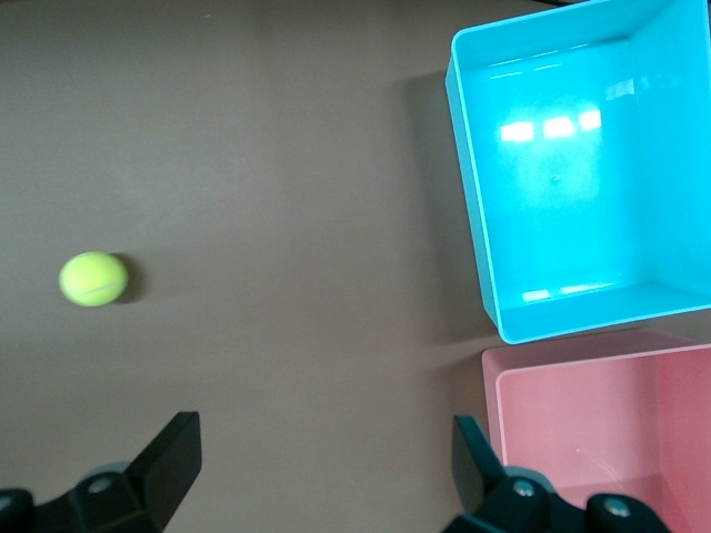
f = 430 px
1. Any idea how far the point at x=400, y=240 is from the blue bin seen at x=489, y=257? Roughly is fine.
127 mm.
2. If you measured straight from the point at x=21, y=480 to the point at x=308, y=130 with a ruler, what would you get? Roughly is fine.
618 mm.
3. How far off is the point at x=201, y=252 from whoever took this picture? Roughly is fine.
547 mm.
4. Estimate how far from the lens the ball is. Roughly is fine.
503 mm.
